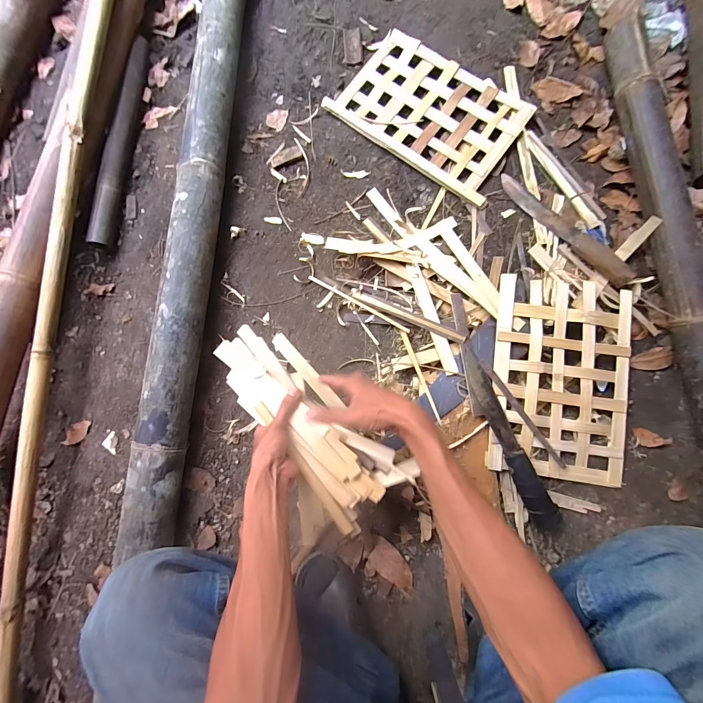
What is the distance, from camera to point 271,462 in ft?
1.478

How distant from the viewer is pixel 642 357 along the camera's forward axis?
61.9 centimetres

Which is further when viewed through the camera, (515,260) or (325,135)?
(325,135)

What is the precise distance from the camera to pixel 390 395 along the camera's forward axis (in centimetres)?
40.1

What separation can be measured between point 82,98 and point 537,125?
89.7cm

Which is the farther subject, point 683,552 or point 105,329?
point 105,329

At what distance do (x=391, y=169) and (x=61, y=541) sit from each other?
99.4 cm

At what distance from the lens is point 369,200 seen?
2.277 feet

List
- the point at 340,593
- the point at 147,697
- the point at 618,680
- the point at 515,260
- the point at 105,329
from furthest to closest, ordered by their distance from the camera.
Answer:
the point at 105,329
the point at 515,260
the point at 340,593
the point at 147,697
the point at 618,680

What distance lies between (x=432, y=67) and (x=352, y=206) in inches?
12.70

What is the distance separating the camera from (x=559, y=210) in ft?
2.128

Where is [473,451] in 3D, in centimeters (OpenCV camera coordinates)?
(21.7, 17.7, 59.9)

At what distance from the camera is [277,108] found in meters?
0.745

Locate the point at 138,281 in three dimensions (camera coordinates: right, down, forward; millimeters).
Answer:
(-457, -149, 722)

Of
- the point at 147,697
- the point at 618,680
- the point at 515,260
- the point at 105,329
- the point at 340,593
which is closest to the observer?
the point at 618,680

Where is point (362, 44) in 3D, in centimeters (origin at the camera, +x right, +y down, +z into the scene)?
(2.3, -66.5, 73.1)

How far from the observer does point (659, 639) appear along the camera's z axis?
244 millimetres

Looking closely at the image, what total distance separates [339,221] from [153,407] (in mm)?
501

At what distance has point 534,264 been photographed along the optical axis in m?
0.640

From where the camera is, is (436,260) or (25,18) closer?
(436,260)

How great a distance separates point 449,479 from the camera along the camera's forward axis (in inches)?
13.61

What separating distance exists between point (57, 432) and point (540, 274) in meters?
1.014

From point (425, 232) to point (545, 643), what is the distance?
0.609 metres
